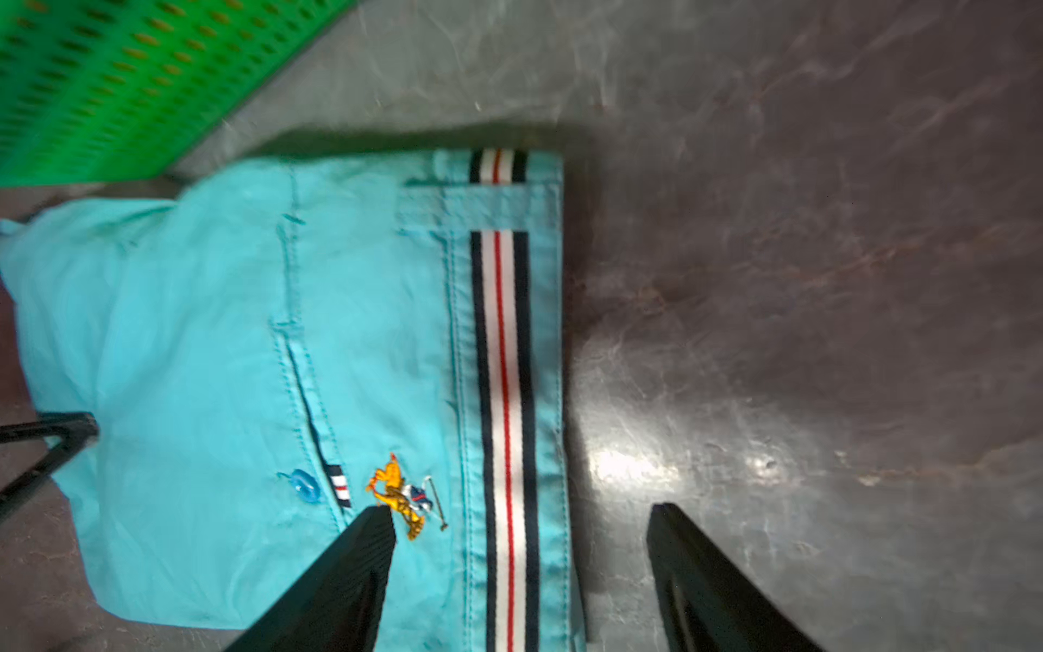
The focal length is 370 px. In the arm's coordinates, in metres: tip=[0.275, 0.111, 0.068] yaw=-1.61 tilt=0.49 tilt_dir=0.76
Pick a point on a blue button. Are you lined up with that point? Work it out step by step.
Blue button: at (302, 481)
Spot straight below the gripper: (560, 451)
Error right in the picture ~ -0.119 m
Error up in the picture ~ -0.029 m
Picture right, in the arm's axes = (cos(yaw), sin(yaw)) = (cos(-1.61), sin(-1.61)) = (-0.039, -0.999)
Picture up, in the arm's axes = (-sin(yaw), cos(yaw)) = (0.999, -0.039)
Move = error right * picture right + error up * picture up = -0.119 * (-0.039, -0.999) + (-0.029) * (0.999, -0.039) = (-0.024, 0.120) m
New position = tip + move = (0.275, 0.111) + (-0.024, 0.120) = (0.251, 0.231) m
Length of the move = sqrt((-0.024)**2 + 0.120**2) = 0.122 m
Lined up (within 0.02 m)? 0.122 >= 0.02, so no
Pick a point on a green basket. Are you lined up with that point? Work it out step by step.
Green basket: at (121, 75)
Spot straight below the gripper: (560, 451)
Error right in the picture ~ -0.164 m
Error up in the picture ~ 0.131 m
Picture right, in the arm's axes = (cos(yaw), sin(yaw)) = (cos(-1.61), sin(-1.61)) = (-0.039, -0.999)
Picture up, in the arm's axes = (-sin(yaw), cos(yaw)) = (0.999, -0.039)
Move = error right * picture right + error up * picture up = -0.164 * (-0.039, -0.999) + 0.131 * (0.999, -0.039) = (0.137, 0.159) m
New position = tip + move = (0.275, 0.111) + (0.137, 0.159) = (0.412, 0.270) m
Length of the move = sqrt(0.137**2 + 0.159**2) = 0.210 m
Lined up (within 0.02 m)? 0.210 >= 0.02, so no
